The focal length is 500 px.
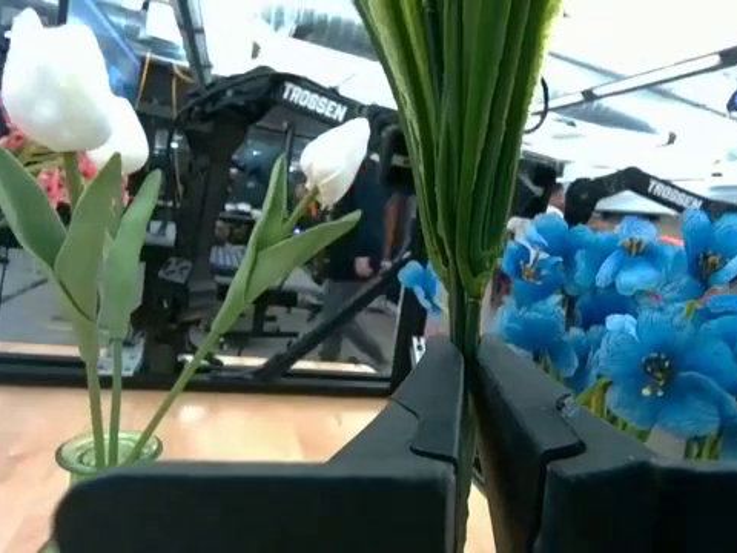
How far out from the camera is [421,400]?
75 mm

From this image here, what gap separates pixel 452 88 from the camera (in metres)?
0.089

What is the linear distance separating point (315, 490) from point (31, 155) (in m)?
0.518

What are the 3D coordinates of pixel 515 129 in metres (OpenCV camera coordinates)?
(0.028, -0.028, 0.092)

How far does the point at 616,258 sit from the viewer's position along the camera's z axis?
0.189 metres

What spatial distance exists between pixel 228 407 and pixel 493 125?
2.259 feet

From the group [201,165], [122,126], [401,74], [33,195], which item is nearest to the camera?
[401,74]

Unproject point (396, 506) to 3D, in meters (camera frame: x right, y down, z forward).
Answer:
(0.002, 0.017, 0.035)

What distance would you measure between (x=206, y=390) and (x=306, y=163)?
57.9 cm

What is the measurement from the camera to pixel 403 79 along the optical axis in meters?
0.092

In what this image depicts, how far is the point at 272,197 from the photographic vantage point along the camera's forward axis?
27.3cm

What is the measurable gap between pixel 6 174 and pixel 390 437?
21.7 cm

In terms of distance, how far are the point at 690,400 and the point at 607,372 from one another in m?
0.024

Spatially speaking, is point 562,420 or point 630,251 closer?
point 562,420

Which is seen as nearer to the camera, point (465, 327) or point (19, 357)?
point (465, 327)

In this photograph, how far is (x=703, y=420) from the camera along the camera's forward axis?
12.8cm

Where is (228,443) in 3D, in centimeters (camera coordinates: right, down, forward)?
(-16.5, 19.8, 60.7)

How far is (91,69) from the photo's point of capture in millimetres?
198

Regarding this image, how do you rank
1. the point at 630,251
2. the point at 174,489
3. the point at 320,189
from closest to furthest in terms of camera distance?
the point at 174,489 < the point at 630,251 < the point at 320,189

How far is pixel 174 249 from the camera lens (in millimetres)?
694

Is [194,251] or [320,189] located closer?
[320,189]

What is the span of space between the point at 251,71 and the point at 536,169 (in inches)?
14.99

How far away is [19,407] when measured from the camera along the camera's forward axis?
628 millimetres
